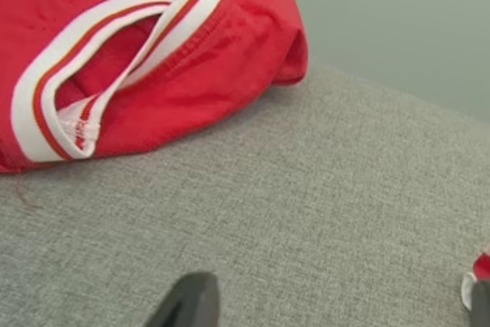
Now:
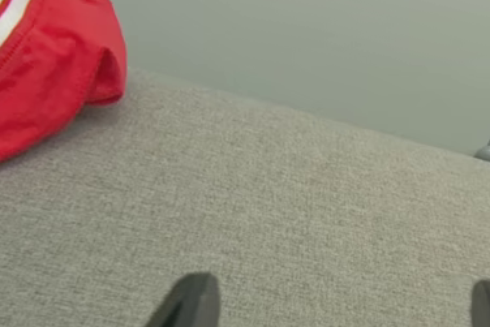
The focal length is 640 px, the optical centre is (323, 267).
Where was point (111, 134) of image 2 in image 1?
[288, 115]
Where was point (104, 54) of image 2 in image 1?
[297, 35]
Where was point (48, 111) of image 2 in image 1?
[241, 86]
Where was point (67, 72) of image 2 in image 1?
[261, 49]
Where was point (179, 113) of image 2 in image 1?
[348, 101]
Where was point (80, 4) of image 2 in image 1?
out of view
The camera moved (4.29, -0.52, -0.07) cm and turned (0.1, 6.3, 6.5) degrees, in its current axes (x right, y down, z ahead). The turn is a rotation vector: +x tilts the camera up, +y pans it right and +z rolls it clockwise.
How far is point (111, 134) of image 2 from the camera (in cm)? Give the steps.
Match in image 1: (288, 115)
Lens distortion: small
Corrected for the turn = (288, 115) rotated by (-0.1, -6.3, -6.5) degrees = (200, 123)
Disparity in x = 200 - 111 = 89 px
Pixels from centre = 200 - 323 = -123 px
Depth = (focal length × move right - pixels from centre × move ahead) / disparity = (640 × 4.29 - (-123) × (-0.07)) / 89 = (2745.6 - 8.61) / 89 = 2736.99 / 89 = 30.8 cm
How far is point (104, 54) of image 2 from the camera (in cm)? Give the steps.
Match in image 1: (297, 35)
Lens distortion: small
Corrected for the turn = (297, 35) rotated by (-0.1, -6.3, -6.5) degrees = (200, 42)
Disparity in x = 200 - 104 = 96 px
Pixels from centre = 200 - 323 = -123 px
Depth = (focal length × move right - pixels from centre × move ahead) / disparity = (640 × 4.29 - (-123) × (-0.07)) / 96 = (2745.6 - 8.61) / 96 = 2736.99 / 96 = 28.5 cm
